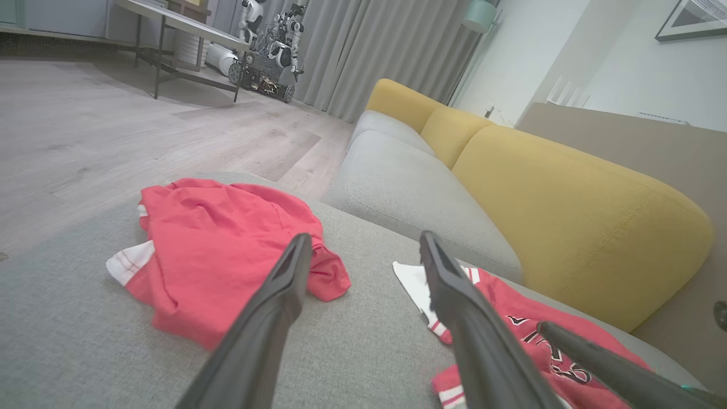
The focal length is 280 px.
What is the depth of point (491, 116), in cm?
218.4
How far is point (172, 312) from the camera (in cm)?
18.8
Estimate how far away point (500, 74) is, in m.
2.308
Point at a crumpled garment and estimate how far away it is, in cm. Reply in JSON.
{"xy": [221, 255], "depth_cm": 23.2}
